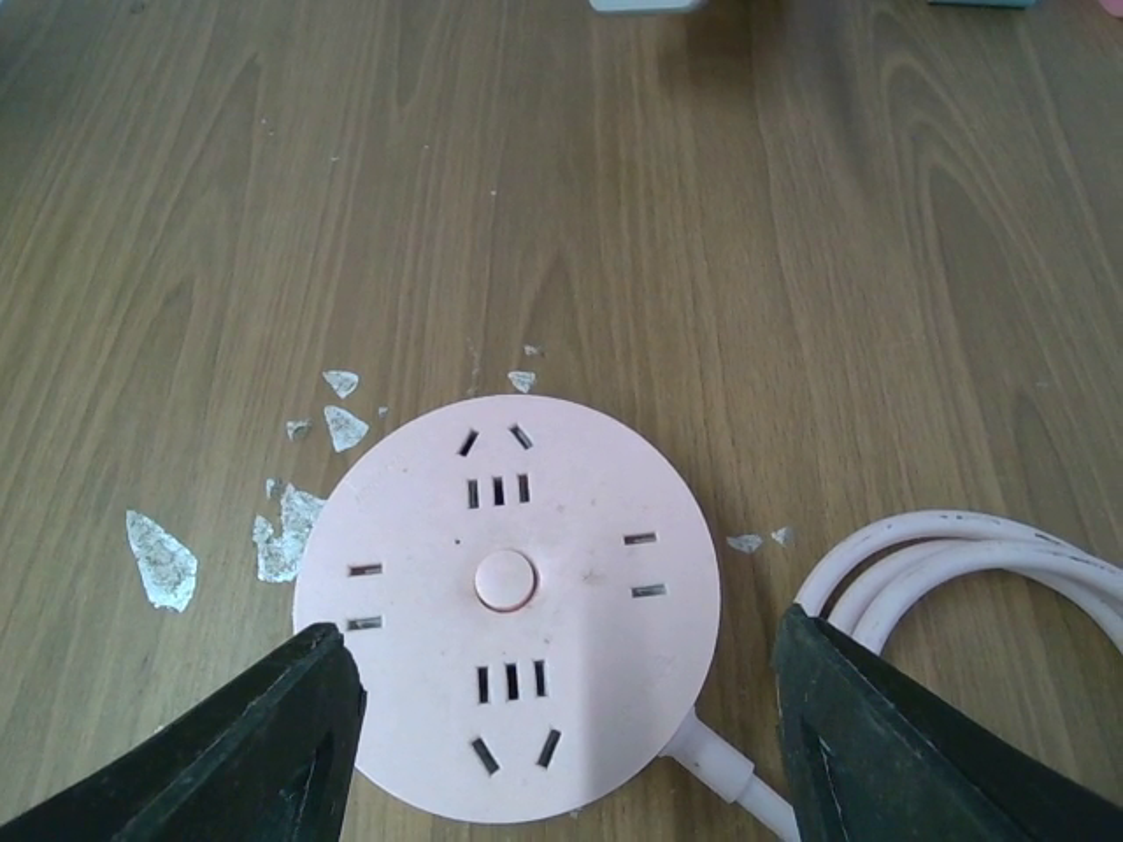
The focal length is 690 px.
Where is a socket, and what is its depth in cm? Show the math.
Position in the image: (513, 560)
Endpoints: (429, 415), (598, 797)
Size in pixels = sqrt((598 - 429)**2 + (797 - 415)**2) = 418 px
Physical size ~ 9.8 cm
Depth = focal length * physical size / size in pixels = 690 * 9.8 / 418 = 16.2 cm
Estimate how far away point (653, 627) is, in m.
0.15
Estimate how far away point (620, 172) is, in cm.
25.9
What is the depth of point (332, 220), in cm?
25.4
